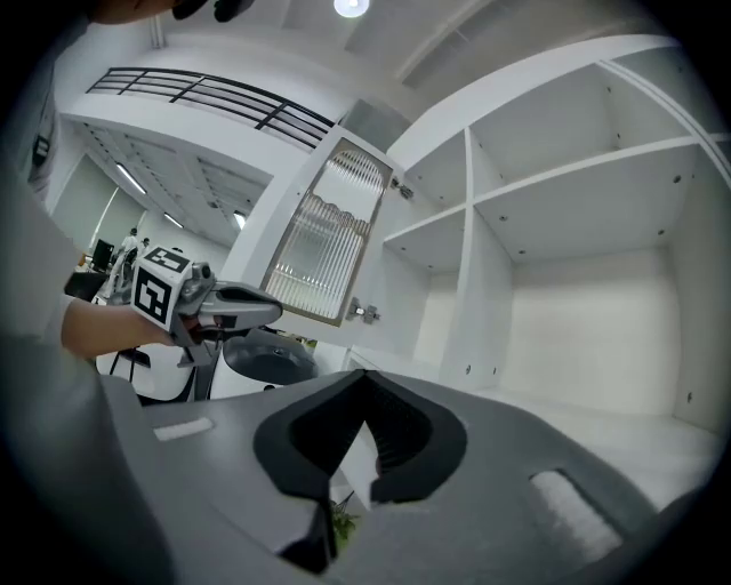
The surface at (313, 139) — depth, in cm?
approx. 172.5 cm
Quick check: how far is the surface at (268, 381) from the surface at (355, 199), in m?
approx. 0.804 m
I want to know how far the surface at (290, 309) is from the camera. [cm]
approx. 36.7 cm
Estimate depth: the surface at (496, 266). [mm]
approx. 286 mm
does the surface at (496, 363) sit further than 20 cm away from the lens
yes
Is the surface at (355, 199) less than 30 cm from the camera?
no
